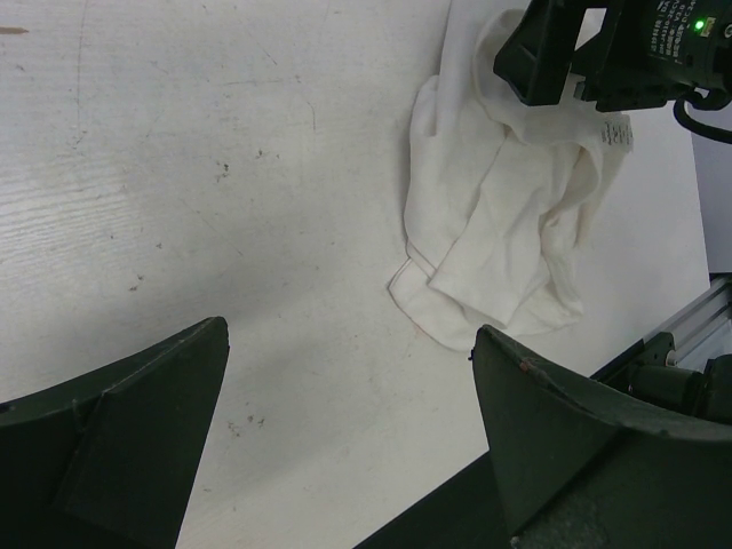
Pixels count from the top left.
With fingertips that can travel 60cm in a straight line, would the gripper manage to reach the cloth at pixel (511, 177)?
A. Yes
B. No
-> A. Yes
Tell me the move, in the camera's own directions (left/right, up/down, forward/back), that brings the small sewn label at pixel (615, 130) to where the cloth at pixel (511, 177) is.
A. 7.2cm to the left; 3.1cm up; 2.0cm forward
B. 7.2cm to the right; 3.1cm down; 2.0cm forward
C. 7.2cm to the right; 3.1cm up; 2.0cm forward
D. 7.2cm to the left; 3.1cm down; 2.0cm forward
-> D. 7.2cm to the left; 3.1cm down; 2.0cm forward
